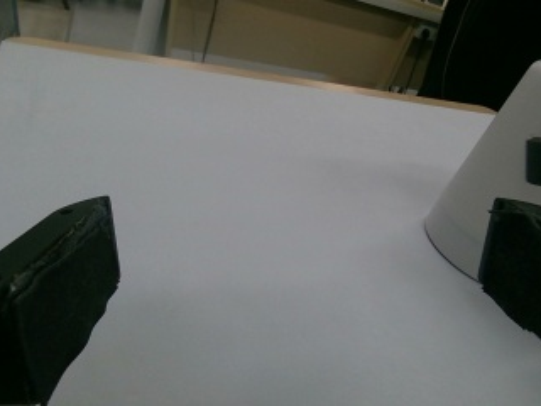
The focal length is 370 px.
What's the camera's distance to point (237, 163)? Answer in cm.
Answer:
It's roughly 26.5 cm from the lens.
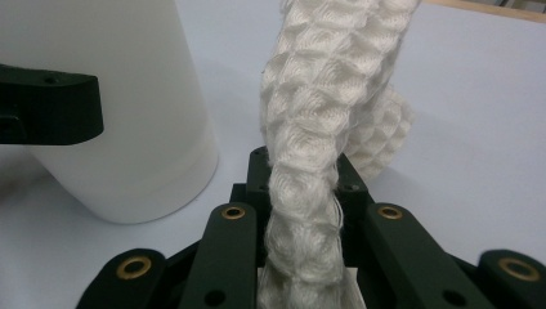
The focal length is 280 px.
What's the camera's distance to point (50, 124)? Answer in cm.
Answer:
It's roughly 10.1 cm from the lens.
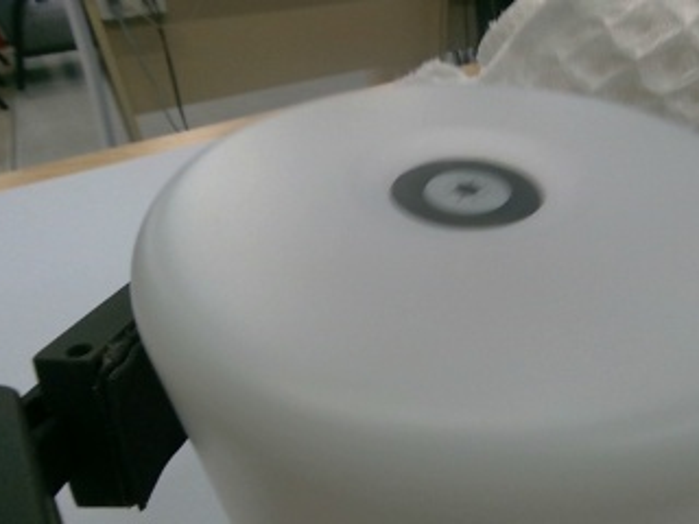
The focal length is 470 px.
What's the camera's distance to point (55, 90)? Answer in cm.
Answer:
It's roughly 296.9 cm from the lens.
